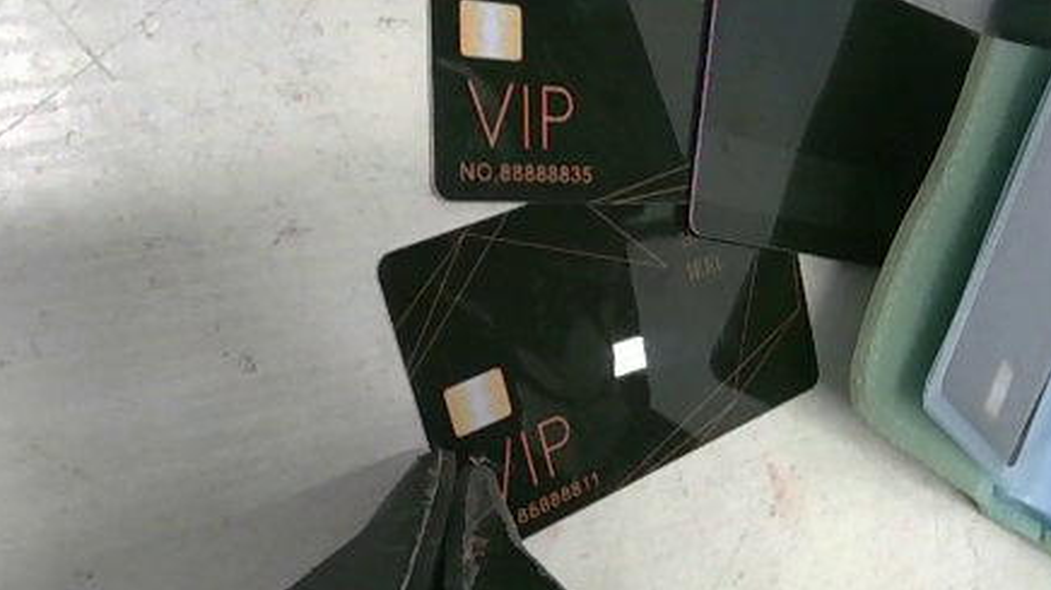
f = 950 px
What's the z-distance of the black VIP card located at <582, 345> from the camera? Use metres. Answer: 0.163m
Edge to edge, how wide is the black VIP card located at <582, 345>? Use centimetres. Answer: 5.0cm
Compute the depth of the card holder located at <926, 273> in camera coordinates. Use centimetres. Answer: 17.6cm
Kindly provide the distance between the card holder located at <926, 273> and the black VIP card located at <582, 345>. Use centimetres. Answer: 6.8cm
